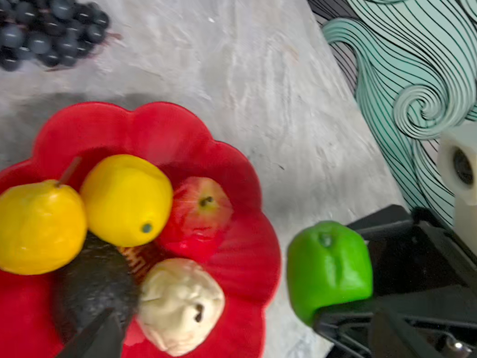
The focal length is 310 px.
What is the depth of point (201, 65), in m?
0.425
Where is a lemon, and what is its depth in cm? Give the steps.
Location: (125, 191)
Edge pixels: (84, 180), (166, 221)
Size in pixels = sqrt((166 - 84)^2 + (221 - 180)^2) = 92 px
True size: about 7.2 cm
Depth = focal length * true size / size in pixels = 310 * 7.2 / 92 = 24.3 cm
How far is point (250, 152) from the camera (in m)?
0.419
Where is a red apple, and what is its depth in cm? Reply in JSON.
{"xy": [192, 235], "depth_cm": 25.2}
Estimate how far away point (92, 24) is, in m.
0.298
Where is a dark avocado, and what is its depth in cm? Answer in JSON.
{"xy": [95, 282], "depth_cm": 21.2}
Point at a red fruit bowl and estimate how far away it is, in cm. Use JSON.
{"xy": [92, 130], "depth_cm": 26.6}
